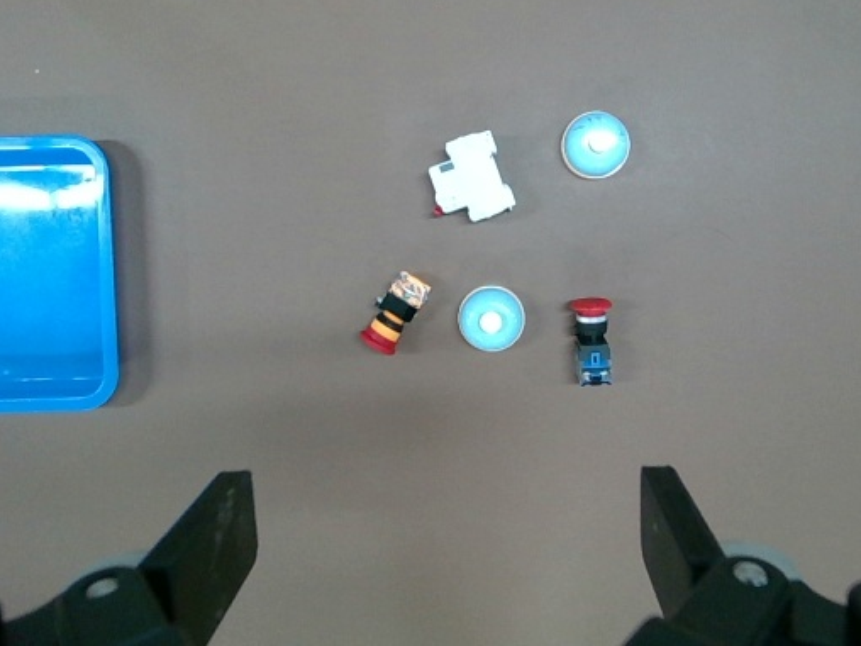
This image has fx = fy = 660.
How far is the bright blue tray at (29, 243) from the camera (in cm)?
62.9
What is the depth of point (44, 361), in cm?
64.9
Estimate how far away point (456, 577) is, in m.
0.654
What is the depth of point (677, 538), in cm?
11.8
